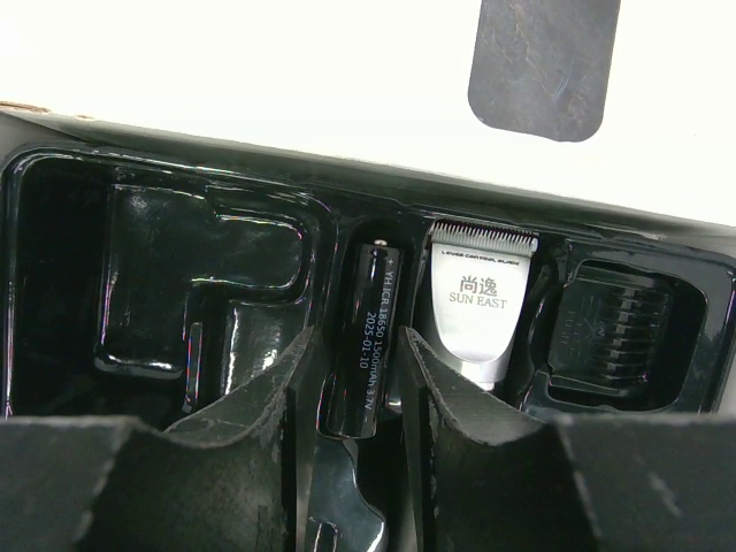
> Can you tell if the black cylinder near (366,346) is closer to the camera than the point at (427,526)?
nope
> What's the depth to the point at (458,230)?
16.4 cm or so.
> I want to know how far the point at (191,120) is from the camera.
Around 13.3 cm.
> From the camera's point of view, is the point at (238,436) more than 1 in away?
yep
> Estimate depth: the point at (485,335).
About 16.5 cm from the camera.
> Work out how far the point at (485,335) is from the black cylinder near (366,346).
It comes to 4.5 cm.
